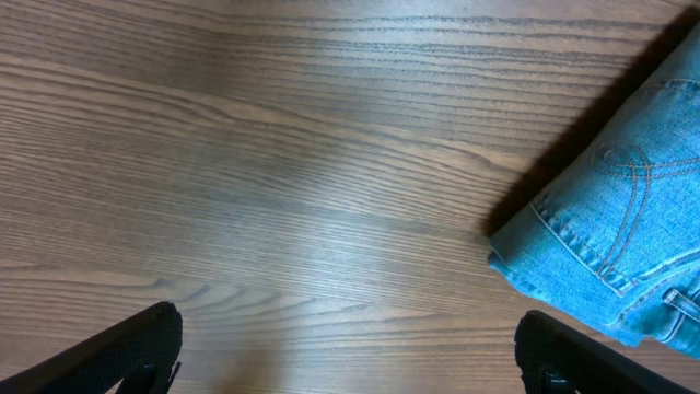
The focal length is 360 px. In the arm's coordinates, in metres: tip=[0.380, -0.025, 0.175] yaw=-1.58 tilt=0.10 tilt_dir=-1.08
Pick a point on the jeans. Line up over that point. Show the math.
Jeans: pixel (596, 250)
Where the gripper would land: (329, 145)
Gap right in the image ≈ 0.185 m
Gap up in the image ≈ -0.062 m
Image right, in the arm's axes = (cos(yaw), sin(yaw)) = (cos(-1.58), sin(-1.58)) = (-0.009, -1.000)
Image up, in the arm's axes = (-sin(yaw), cos(yaw)) = (1.000, -0.009)
Move = gap right * image right + gap up * image up = 0.185 * (-0.009, -1.000) + (-0.062) * (1.000, -0.009) = (-0.064, -0.184) m
New position = tip + move = (0.380, -0.025) + (-0.064, -0.184) = (0.316, -0.209) m
Distance to move = sqrt((-0.064)^2 + (-0.184)^2) = 0.195 m
Lined up to begin with (within 0.02 m)? 0.195 >= 0.02, so no
